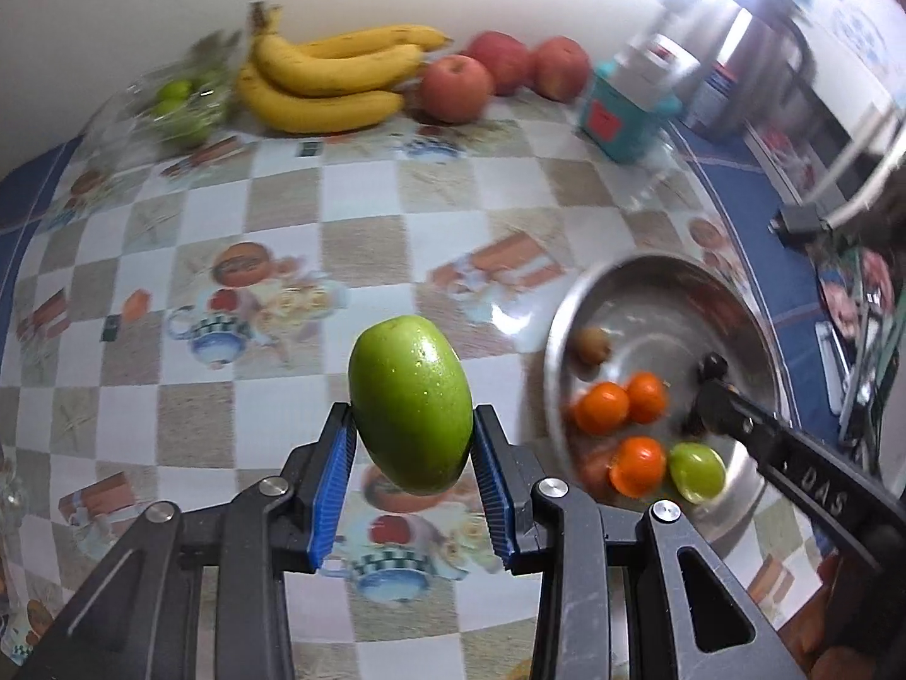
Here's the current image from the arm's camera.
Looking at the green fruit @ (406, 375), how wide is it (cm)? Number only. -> 3.4
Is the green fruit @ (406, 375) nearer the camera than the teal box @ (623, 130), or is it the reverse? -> green fruit
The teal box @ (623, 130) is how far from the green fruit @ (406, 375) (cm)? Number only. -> 34.8
